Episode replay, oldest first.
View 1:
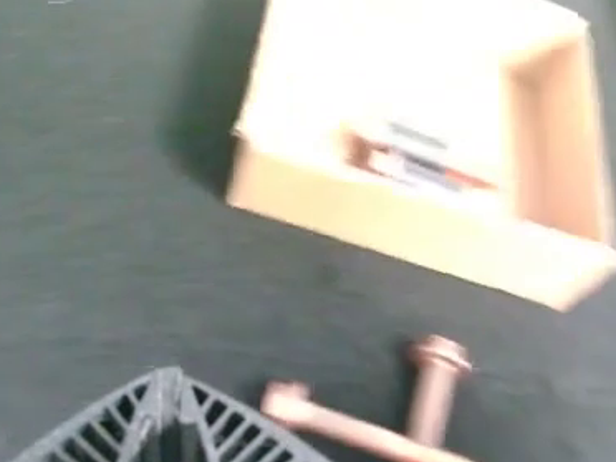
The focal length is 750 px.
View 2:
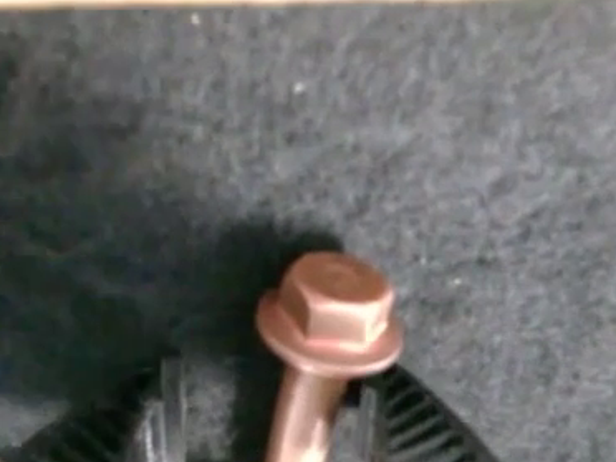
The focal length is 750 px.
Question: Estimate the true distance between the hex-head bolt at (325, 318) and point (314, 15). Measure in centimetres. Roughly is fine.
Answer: Around 4 cm.

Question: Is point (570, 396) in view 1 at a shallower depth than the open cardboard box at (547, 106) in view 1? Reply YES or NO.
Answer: YES.

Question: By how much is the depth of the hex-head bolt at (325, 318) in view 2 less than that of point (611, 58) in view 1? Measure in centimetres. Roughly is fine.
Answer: 33 cm.

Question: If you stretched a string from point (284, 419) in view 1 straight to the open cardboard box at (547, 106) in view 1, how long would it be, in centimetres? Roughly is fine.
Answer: Around 22 cm.

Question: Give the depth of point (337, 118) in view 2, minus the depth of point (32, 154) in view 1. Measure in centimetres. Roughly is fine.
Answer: -17 cm.

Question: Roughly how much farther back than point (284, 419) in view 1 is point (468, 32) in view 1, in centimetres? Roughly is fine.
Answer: Around 14 cm.

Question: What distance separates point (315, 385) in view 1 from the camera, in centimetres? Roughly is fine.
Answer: Around 27 cm.

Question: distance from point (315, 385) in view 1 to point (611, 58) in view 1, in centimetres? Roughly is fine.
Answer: Around 27 cm.

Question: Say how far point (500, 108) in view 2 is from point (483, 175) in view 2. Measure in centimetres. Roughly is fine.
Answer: Around 1 cm.

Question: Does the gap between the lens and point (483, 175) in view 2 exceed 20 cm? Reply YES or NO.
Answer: NO.

